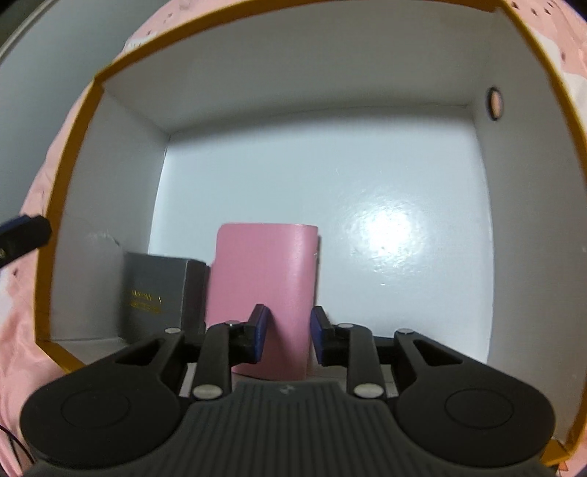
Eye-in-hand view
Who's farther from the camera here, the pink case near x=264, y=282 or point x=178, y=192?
Point x=178, y=192

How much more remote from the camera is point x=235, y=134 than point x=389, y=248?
0.053 metres

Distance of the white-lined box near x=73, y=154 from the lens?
0.150 metres

